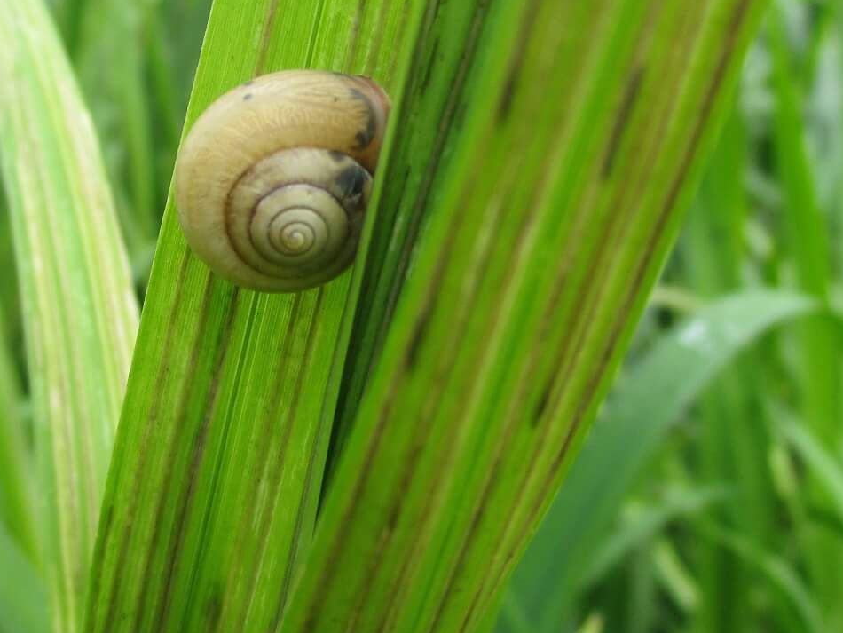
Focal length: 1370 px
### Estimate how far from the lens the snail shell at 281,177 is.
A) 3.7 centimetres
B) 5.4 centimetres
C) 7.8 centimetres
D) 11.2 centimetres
D) 11.2 centimetres

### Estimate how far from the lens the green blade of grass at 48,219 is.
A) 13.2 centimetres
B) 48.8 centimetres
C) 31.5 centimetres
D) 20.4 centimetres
A) 13.2 centimetres

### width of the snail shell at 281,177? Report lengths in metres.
0.015 metres

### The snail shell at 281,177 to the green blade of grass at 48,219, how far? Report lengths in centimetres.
3.1 centimetres

